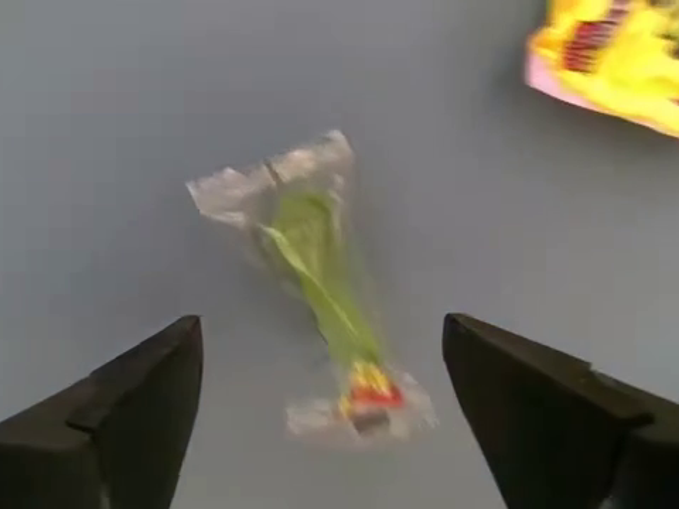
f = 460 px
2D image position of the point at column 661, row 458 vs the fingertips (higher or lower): Lower
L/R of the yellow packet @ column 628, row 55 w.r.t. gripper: Right
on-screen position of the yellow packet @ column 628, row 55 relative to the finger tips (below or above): Above
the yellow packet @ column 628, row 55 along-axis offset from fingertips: 1.1 centimeters
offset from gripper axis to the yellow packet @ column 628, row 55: 6.6 centimeters right / 6.3 centimeters up
